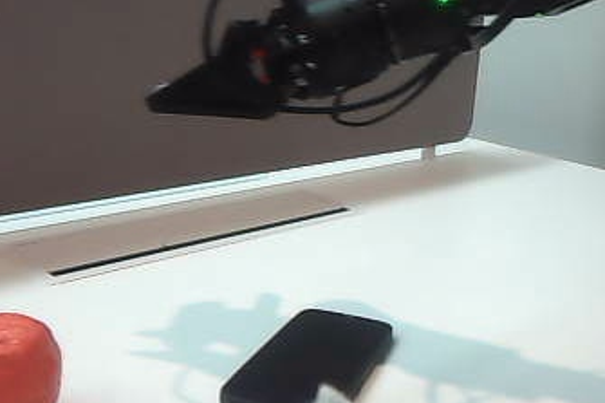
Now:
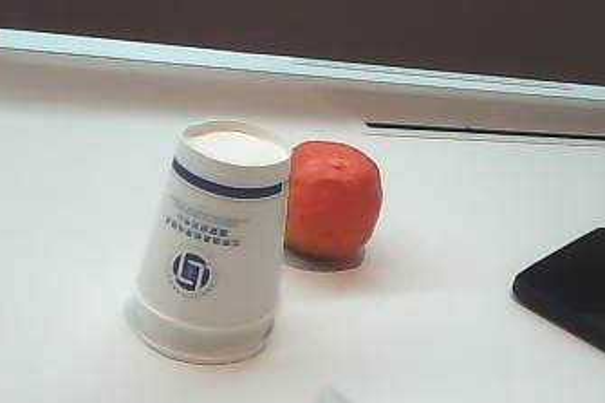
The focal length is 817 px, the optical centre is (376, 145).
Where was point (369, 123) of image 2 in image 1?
[53, 272]
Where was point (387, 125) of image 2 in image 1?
[73, 268]
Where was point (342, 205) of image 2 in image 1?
[12, 380]
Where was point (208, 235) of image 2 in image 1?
out of view
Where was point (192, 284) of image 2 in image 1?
out of view
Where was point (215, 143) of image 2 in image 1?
out of view
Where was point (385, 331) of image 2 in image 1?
out of view
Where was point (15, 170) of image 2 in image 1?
out of view
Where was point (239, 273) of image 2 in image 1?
out of view
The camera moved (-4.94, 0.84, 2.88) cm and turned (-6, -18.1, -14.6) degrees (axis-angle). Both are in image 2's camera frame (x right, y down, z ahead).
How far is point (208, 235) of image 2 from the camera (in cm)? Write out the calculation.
Match in image 1: out of view, so can't triangulate
Depth by eye ≈ 37.1 cm
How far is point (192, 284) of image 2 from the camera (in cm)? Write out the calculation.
Match in image 1: out of view, so can't triangulate
Depth by eye ≈ 37.7 cm
